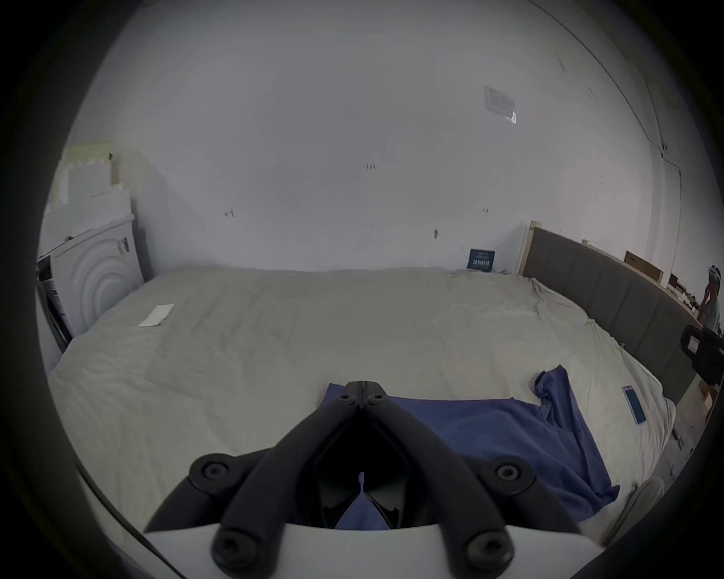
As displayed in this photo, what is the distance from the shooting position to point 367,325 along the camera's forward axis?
566 mm

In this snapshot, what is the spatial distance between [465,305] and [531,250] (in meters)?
0.69

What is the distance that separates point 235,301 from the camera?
0.62 meters

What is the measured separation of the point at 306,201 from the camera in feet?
2.77

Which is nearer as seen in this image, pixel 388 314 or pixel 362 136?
pixel 388 314

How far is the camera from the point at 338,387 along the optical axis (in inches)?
14.55

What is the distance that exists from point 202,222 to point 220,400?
0.90 m

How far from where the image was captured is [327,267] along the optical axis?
3.225ft

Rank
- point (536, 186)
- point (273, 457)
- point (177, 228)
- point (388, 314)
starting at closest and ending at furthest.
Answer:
1. point (273, 457)
2. point (388, 314)
3. point (177, 228)
4. point (536, 186)

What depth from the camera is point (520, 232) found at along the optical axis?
991 mm

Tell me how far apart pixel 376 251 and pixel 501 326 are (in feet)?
2.03

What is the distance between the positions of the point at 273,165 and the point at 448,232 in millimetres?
859

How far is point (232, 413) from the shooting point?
28.5 centimetres

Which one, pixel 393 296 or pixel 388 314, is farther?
pixel 393 296

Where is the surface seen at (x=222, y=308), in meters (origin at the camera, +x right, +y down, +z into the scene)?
(-0.435, 0.057, 0.572)

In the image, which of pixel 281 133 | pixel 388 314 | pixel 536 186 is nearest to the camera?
pixel 388 314

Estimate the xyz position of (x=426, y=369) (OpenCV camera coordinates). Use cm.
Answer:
(13.7, 17.0, 42.5)

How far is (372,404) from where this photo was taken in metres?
0.08

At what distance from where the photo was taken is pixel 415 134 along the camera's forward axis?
0.75 meters

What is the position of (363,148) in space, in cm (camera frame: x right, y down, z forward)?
(0.3, -59.3, 77.0)

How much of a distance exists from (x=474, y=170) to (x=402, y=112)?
0.43m

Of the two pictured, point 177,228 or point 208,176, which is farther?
point 177,228

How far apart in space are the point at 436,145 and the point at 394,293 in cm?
69.7
